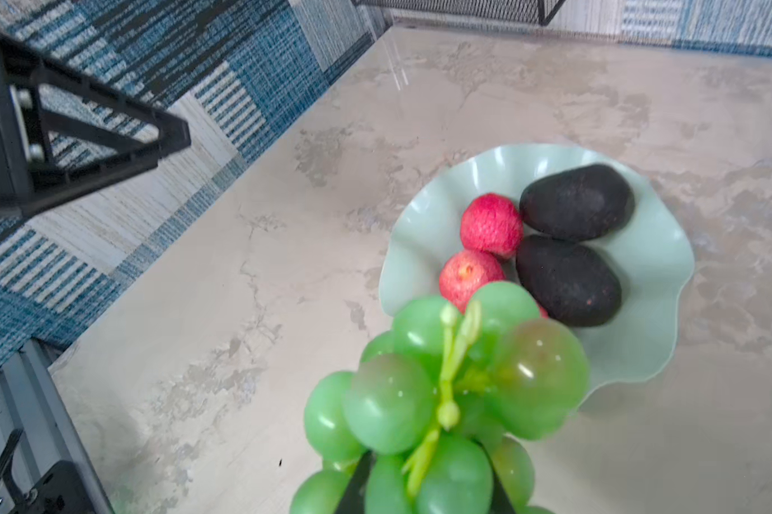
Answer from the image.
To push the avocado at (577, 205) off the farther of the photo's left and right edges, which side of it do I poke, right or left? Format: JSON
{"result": "right"}
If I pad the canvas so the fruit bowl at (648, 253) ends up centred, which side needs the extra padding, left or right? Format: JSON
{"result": "right"}
